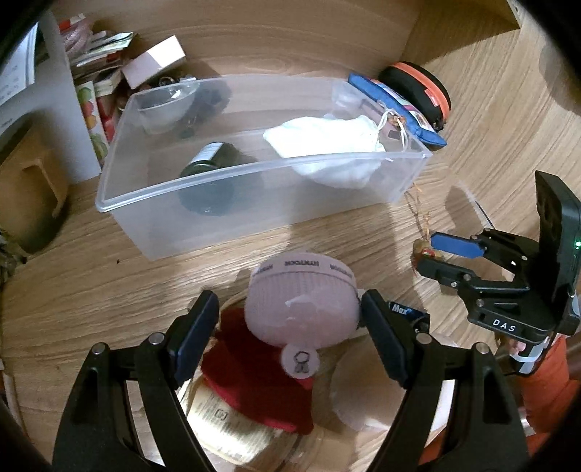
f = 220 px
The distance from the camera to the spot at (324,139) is 15.7 centimeters.
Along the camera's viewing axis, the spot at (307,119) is 16.6 centimeters out.
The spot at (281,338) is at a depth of 9.2 centimeters.
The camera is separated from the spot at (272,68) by 29.0 centimeters.
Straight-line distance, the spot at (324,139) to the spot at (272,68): 24.7 centimeters.
